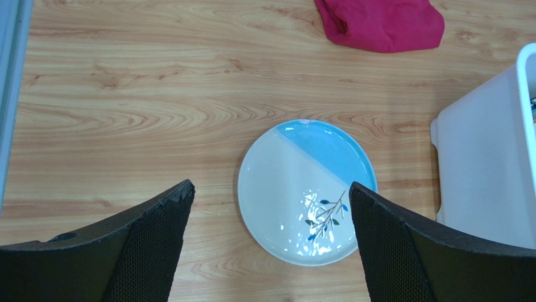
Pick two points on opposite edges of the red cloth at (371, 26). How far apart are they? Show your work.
Real size ≈ 21.8 cm
Edges: (324, 26), (444, 26)
Size in the image = 444 − 324 = 120 px
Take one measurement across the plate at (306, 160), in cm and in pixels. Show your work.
Real size ≈ 20.8 cm
Edges: (280, 259), (328, 123)
Size in the image = √((328 − 280)² + (259 − 123)²) = 144 px
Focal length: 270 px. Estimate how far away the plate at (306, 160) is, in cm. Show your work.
Distance from the camera = focal length × real size ÷ size in the image = 270 × 20.8 ÷ 144 = 39.0 cm
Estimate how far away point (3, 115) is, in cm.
34.7
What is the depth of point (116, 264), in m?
0.076
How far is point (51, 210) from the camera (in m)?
0.334
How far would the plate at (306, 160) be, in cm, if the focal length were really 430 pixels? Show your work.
Distance from the camera = focal length × real size ÷ size in the image = 430 × 20.8 ÷ 144 = 62.1 cm
